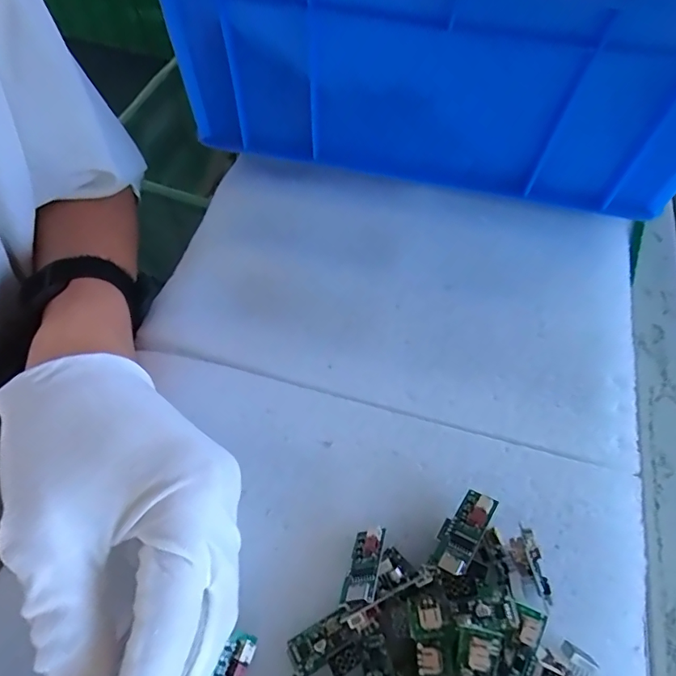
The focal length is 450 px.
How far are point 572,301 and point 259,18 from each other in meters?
0.242

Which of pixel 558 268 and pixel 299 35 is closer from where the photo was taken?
pixel 299 35

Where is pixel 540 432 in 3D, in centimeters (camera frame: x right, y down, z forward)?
(10.3, 4.8, 23.0)

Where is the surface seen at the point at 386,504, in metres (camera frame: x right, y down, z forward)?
(0.023, 0.078, 0.214)

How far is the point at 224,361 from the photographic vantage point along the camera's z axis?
0.248 metres

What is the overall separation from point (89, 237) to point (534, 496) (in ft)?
0.947

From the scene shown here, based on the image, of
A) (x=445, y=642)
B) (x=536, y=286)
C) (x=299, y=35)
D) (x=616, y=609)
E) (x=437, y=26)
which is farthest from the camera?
(x=536, y=286)

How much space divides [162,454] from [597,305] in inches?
9.90

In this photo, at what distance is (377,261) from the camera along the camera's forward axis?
0.285 meters

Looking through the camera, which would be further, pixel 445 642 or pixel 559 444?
pixel 559 444

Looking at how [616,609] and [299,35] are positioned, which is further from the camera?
[299,35]

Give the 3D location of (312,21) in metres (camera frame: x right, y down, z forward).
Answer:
(-0.014, -0.171, 0.245)

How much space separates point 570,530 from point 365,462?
0.323 feet

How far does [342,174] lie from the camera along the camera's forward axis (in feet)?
1.036

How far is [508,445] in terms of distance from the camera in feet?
0.746

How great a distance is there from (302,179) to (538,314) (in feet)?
0.595

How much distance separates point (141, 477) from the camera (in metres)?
0.150

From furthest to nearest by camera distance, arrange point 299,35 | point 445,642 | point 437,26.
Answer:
point 299,35 > point 437,26 > point 445,642

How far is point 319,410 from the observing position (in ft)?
0.765

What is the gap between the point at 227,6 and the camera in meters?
0.250

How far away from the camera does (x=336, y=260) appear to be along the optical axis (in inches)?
11.25

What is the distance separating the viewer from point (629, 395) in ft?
0.797

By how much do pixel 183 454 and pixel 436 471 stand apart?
0.122 m
